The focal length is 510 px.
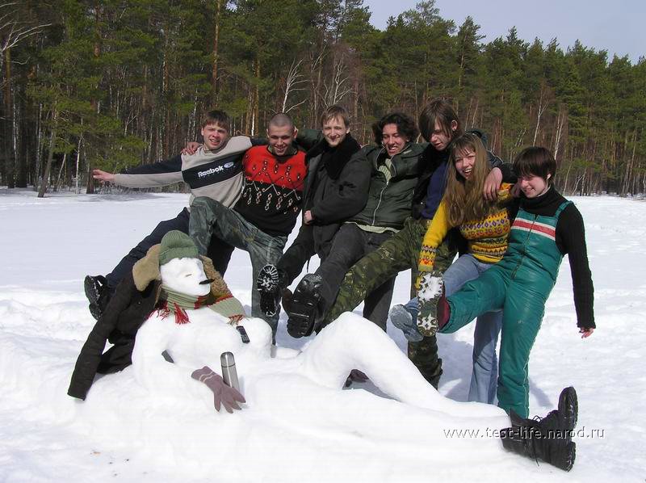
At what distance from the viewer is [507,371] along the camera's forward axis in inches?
114

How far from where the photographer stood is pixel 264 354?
9.30 feet

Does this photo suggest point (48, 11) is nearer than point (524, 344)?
No

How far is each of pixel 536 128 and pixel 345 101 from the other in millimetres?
17426

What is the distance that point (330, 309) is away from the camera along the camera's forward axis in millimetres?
3012

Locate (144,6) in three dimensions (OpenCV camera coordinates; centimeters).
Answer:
(-754, -993, 2145)

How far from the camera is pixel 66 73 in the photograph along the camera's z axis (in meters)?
19.5

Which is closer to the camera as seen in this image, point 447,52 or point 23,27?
point 23,27

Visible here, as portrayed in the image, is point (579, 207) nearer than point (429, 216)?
No

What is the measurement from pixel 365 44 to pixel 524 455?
95.8 feet

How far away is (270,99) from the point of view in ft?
90.5

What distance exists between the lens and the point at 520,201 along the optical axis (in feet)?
9.66

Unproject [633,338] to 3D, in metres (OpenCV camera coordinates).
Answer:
(3.09, 0.96, 5.05)

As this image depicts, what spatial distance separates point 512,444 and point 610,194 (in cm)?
5584

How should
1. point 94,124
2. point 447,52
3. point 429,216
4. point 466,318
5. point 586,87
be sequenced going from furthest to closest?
point 586,87 > point 447,52 > point 94,124 > point 429,216 > point 466,318

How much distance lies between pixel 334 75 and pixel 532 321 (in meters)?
25.9

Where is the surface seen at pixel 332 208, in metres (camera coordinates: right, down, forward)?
(0.06, -0.22, 3.42)

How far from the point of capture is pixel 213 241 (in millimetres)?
4184

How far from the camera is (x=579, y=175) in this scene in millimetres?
45094

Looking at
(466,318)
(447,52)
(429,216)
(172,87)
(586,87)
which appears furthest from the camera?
(586,87)

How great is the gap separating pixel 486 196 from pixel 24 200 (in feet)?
64.5

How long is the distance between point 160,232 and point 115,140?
18.4 m

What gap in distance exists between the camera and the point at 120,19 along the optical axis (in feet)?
71.2
